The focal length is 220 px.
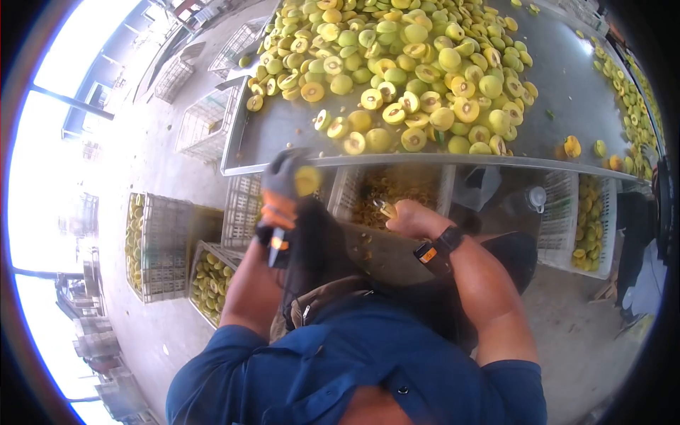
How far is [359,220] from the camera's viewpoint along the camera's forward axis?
2.940ft

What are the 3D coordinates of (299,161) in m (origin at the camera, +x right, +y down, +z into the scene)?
(-0.072, -0.086, 0.370)

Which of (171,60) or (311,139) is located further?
(171,60)

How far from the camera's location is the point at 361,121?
520 millimetres

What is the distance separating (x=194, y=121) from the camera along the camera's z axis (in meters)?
1.186

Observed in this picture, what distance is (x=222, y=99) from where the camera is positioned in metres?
1.085

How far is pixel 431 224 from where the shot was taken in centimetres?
39.0

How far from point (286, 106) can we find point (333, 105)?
0.537 feet

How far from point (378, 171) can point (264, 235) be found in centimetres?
68.0

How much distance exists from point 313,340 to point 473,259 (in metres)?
0.289

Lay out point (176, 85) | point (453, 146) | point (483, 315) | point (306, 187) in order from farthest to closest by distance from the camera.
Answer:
point (176, 85)
point (453, 146)
point (306, 187)
point (483, 315)

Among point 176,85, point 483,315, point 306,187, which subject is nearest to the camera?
point 483,315

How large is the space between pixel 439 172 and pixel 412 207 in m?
0.556

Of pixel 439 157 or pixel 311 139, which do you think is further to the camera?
pixel 311 139

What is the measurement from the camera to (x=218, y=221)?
3.465 feet

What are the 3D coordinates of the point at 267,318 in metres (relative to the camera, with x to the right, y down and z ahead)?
(-0.139, 0.203, 0.360)

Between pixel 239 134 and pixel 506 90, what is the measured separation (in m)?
0.837

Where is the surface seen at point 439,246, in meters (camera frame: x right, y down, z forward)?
(0.177, 0.064, 0.364)

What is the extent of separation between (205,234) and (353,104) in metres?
0.944

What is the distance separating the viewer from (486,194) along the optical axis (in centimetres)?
74.6

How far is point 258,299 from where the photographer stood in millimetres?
350

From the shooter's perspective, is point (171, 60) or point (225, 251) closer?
point (225, 251)

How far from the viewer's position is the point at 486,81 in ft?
1.222
